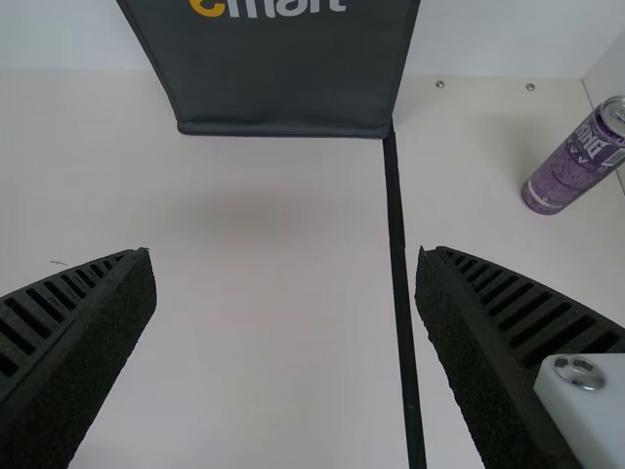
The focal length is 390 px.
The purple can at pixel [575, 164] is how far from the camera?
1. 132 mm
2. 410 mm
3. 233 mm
2.
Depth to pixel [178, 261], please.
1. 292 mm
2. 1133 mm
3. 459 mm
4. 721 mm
3.
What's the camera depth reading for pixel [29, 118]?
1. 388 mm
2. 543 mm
2.
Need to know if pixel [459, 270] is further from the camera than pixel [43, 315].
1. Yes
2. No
1.
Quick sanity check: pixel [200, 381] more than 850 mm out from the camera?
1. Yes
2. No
2.
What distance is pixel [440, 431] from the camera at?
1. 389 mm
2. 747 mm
1.
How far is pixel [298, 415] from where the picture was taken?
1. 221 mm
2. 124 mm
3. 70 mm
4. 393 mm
4.
